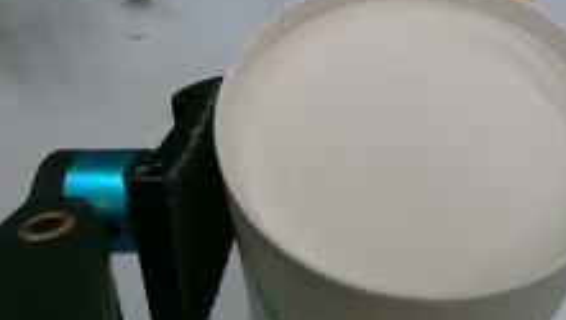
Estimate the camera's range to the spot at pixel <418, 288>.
7.1 centimeters from the camera.

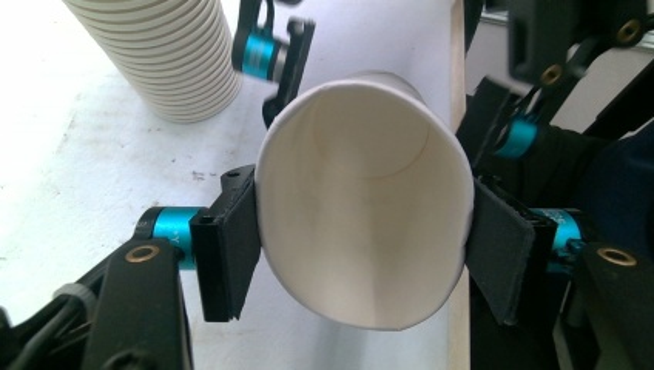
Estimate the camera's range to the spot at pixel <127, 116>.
23.5 centimeters from the camera.

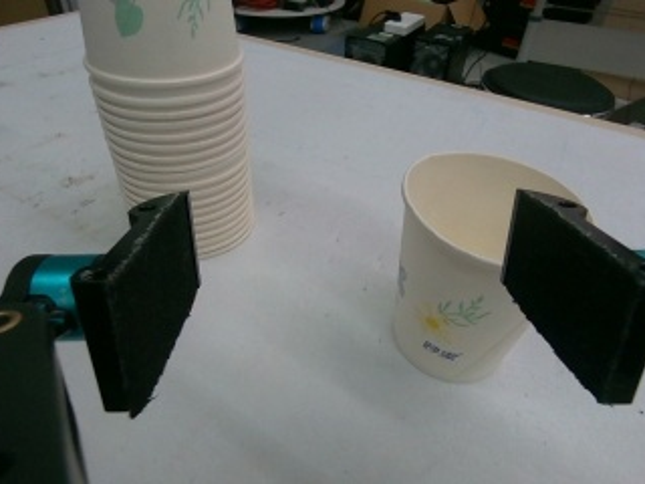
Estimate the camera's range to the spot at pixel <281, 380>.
19.2 centimeters from the camera.

